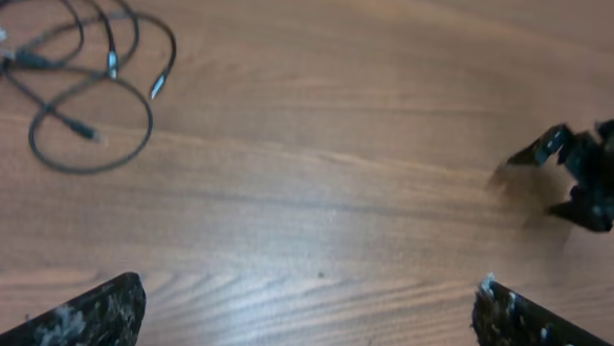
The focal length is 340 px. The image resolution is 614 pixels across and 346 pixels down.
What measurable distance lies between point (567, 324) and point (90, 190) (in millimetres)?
402

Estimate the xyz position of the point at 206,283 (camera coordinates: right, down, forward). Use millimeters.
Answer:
(-102, 113, 349)

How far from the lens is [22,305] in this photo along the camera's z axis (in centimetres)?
30.3

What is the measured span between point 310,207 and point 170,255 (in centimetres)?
16.5

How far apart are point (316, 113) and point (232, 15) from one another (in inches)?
8.00

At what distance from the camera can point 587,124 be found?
0.641 metres

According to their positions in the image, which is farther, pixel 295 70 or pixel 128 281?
pixel 295 70

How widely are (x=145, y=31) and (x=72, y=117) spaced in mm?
154

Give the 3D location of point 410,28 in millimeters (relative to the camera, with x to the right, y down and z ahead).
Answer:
(189, -263, 616)

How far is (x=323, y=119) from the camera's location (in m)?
0.477

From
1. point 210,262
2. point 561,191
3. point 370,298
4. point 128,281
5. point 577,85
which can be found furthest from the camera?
point 577,85

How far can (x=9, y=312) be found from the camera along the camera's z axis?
0.299 metres

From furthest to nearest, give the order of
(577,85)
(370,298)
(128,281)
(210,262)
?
(577,85), (370,298), (210,262), (128,281)

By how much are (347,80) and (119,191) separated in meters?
0.344

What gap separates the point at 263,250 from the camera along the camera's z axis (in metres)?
0.379

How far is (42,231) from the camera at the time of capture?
33.0 centimetres

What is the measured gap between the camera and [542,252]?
482mm

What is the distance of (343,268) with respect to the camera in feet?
1.292

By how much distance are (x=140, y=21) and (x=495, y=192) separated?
0.562 m

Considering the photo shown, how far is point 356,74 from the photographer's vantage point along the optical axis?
53.0 cm

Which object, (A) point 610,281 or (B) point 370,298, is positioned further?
(A) point 610,281

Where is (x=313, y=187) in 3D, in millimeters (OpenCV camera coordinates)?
(9, 18, 428)
